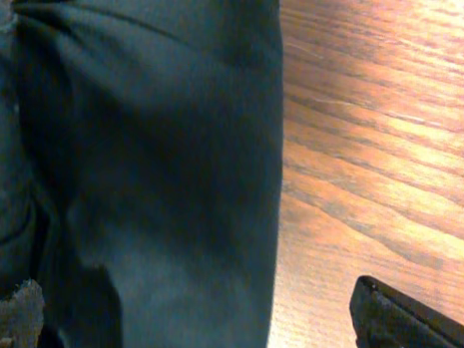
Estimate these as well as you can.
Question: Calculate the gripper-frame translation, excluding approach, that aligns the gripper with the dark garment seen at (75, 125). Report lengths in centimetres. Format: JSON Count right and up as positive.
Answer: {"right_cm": -6.0, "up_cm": 2.3}

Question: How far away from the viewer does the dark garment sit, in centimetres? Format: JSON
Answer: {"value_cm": 17.0}

